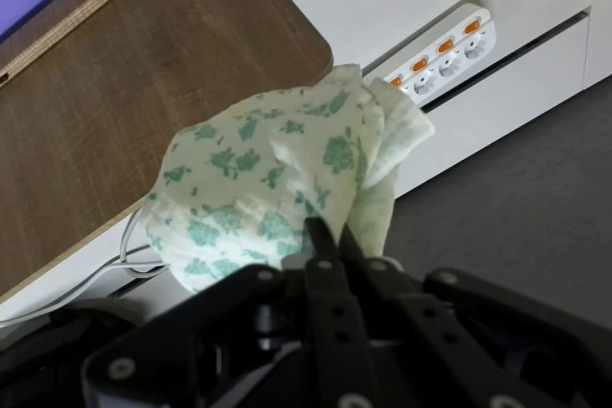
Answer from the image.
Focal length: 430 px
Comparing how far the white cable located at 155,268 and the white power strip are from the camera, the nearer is the white power strip.
